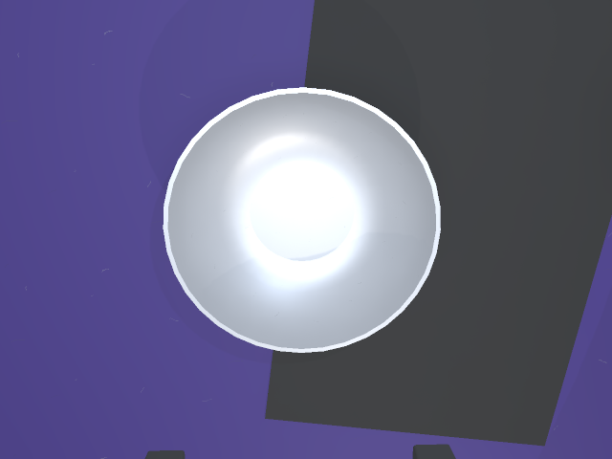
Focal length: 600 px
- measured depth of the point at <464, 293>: 44.7 cm
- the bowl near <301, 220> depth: 42.4 cm
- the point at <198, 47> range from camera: 39.2 cm
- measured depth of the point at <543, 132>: 41.1 cm
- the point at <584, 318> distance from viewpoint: 45.6 cm
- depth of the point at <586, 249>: 43.7 cm
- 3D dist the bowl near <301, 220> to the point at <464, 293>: 13.5 cm
